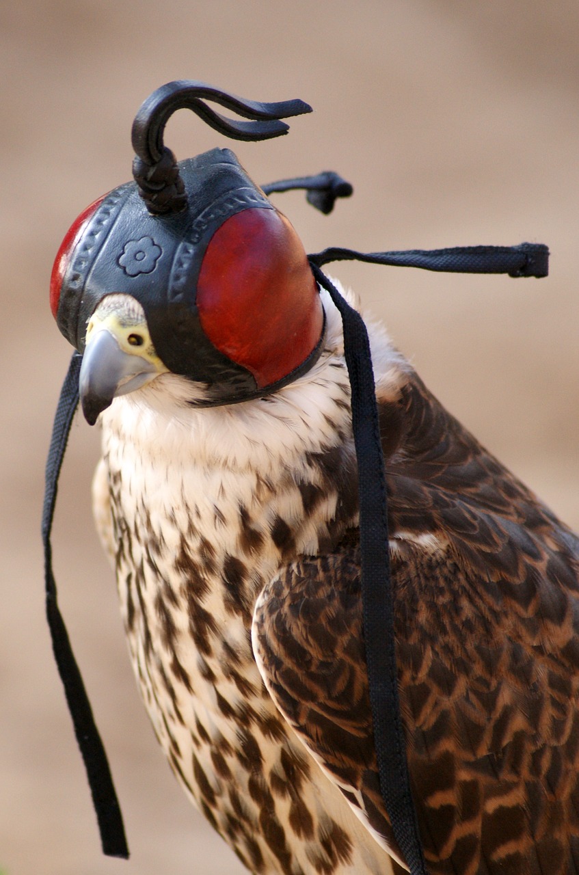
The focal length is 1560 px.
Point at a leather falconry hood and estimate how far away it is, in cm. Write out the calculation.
Position in the image: (238, 351)
Edges: (195, 81), (415, 871)
Size in the image = √((415 - 195)² + (871 - 81)²) = 820 px
Actual size ≈ 17.5 cm
Distance from the camera = focal length × actual size / size in the image = 1560 × 17.5 / 820 = 33.3 cm
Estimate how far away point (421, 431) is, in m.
0.41
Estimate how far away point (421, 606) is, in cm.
37.6
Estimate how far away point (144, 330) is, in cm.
32.5
